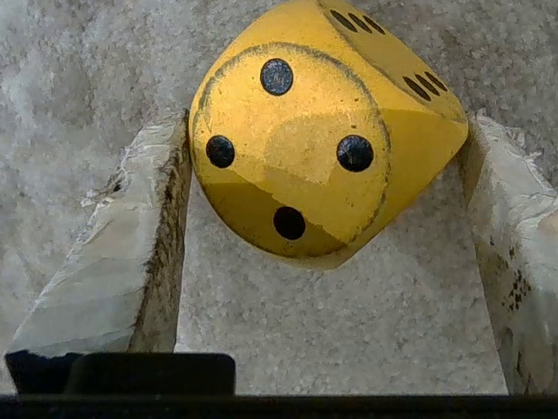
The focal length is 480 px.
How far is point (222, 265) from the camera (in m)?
0.172
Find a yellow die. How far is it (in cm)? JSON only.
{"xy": [328, 121], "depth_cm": 9.3}
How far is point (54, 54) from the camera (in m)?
0.183
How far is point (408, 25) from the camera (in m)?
0.132
